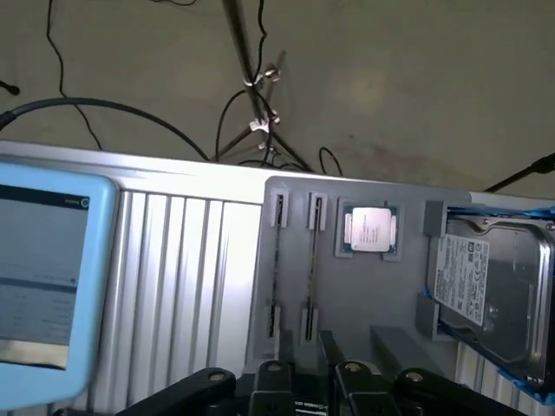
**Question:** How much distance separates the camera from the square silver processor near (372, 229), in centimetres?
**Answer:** ~32.7 cm

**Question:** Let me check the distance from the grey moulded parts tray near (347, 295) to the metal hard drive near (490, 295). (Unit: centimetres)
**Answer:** ~13.3 cm

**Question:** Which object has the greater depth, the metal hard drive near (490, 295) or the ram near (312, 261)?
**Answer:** the ram

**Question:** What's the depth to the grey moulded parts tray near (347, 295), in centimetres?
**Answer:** ~34.2 cm

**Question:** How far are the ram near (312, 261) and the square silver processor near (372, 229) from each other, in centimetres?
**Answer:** ~6.6 cm

